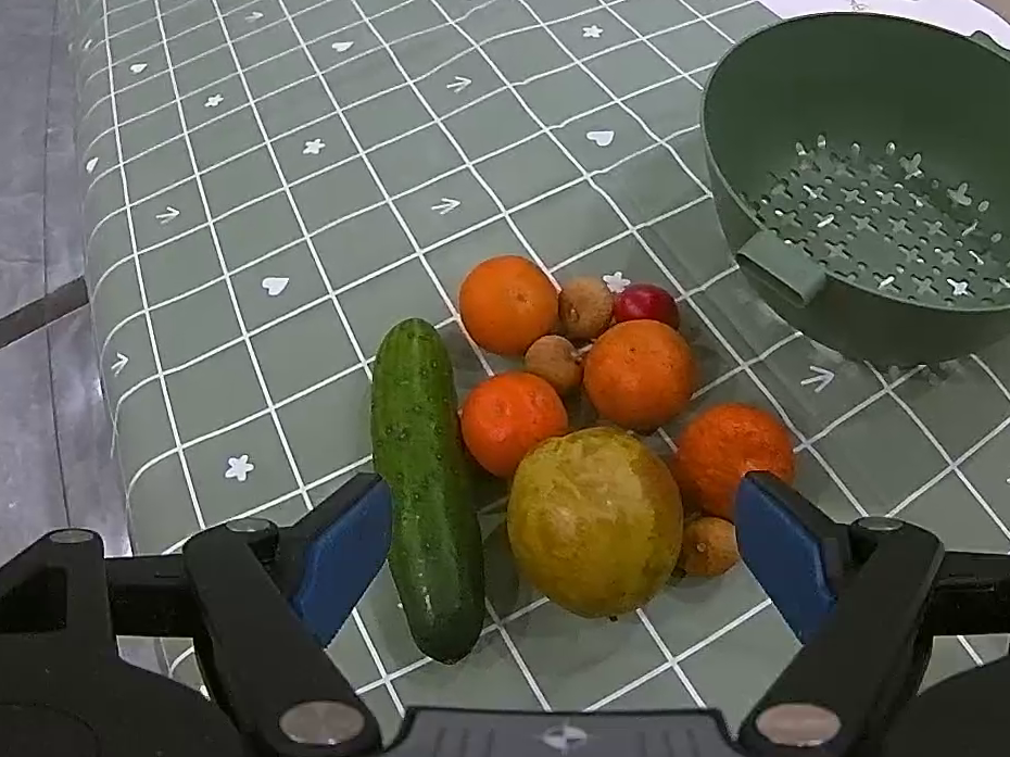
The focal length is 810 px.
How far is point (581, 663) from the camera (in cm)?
28.3
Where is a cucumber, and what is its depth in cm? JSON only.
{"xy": [426, 483], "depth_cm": 29.7}
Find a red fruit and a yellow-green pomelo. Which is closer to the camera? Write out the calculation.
Red fruit: pixel (646, 306), depth ~ 35.3 cm
Yellow-green pomelo: pixel (594, 518), depth ~ 26.2 cm
Depths: 26.2 < 35.3
Closer to the camera: yellow-green pomelo
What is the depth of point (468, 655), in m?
0.287
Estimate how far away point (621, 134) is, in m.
0.455
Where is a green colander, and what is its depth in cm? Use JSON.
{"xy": [904, 185], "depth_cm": 41.9}
